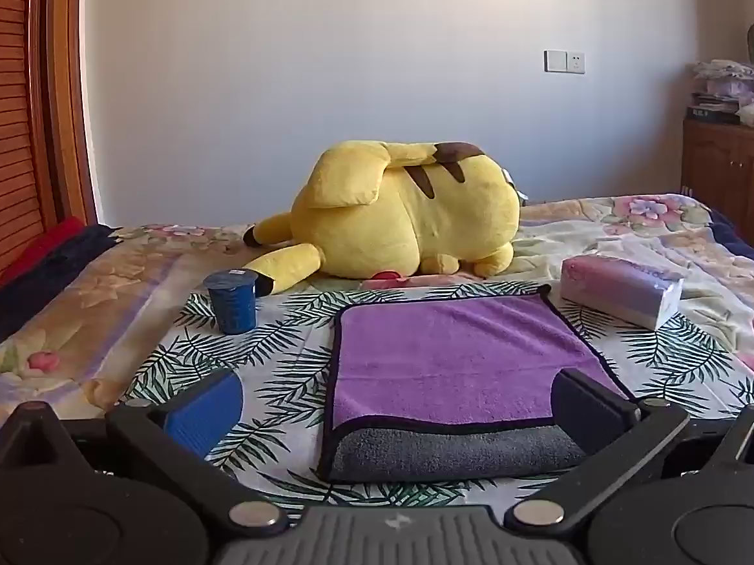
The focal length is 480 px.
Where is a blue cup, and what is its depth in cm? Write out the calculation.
Position in the image: (232, 302)
Endpoints: (229, 271), (237, 335)
Apparent span = √((237 − 229)² + (335 − 271)²) = 64 px
Actual span ≈ 7.6 cm
Depth = focal length × actual span / apparent span = 480 × 7.6 / 64 = 57.0 cm
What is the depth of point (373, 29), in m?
1.544
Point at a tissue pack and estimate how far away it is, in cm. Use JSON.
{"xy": [622, 292], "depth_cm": 54.5}
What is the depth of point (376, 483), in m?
0.321
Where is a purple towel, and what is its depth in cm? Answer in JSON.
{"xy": [460, 363], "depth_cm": 47.3}
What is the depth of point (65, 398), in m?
0.406
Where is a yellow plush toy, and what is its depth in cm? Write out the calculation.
Position in the image: (396, 215)
Endpoints: (378, 141), (386, 274)
Apparent span = √((386 − 378)² + (274 − 141)²) = 133 px
Actual span ≈ 21.2 cm
Depth = focal length × actual span / apparent span = 480 × 21.2 / 133 = 76.5 cm
